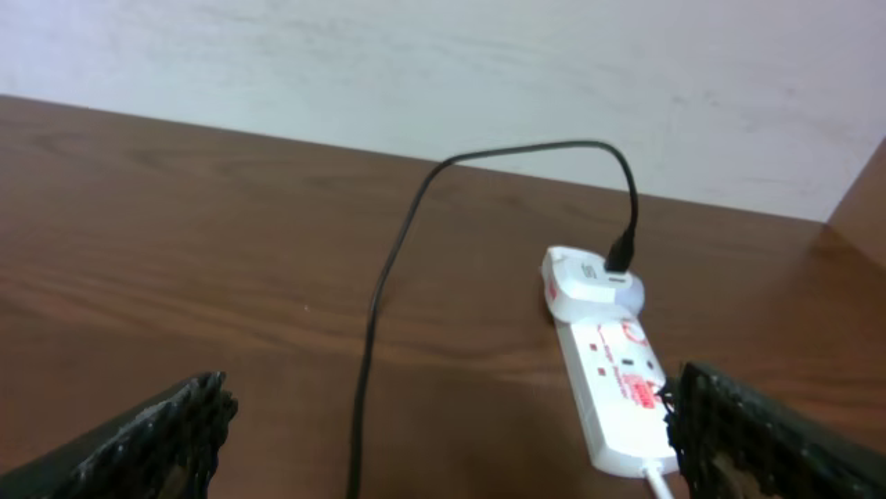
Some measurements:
How deep is the white power strip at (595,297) relative to the fingertips, in the gripper's pointing direction? Report lengths in centimeters. Round it. 21 cm
What lateral correction lines the TCP up with the white power strip? Report lengths in centimeters. Round it. Right: 11 cm
